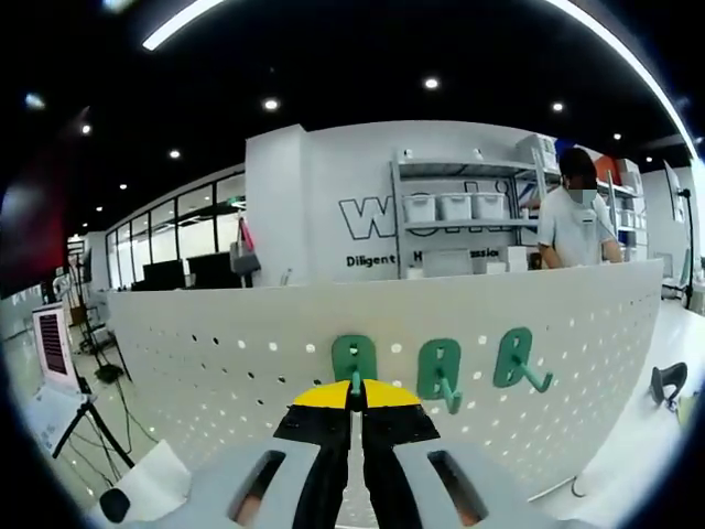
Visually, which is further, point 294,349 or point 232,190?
point 232,190

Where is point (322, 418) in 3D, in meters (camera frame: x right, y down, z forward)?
(-0.012, 0.051, 0.070)

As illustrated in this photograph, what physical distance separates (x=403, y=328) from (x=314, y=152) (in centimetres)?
281.9

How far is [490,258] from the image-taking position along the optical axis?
2.301m

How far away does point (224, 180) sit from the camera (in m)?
3.068

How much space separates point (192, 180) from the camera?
3.129 metres

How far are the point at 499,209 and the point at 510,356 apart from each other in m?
2.134

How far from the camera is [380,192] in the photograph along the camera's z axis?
244.6 cm

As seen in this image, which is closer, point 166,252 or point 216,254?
point 216,254

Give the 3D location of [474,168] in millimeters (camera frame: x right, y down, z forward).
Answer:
(1174, -1042, 1943)

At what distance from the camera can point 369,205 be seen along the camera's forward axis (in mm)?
2474

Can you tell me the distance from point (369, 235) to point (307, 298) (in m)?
2.427

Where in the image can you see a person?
(573, 226)

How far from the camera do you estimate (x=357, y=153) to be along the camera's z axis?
7.964ft

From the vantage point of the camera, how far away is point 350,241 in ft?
8.340

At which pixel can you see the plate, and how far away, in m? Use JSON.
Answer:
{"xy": [220, 353], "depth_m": 0.145}

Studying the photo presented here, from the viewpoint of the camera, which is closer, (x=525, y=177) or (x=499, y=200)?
(x=499, y=200)

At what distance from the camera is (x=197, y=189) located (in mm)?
3148

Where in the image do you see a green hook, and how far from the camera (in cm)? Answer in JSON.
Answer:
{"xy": [354, 359], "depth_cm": 12.7}

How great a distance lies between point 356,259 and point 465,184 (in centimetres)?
152.7
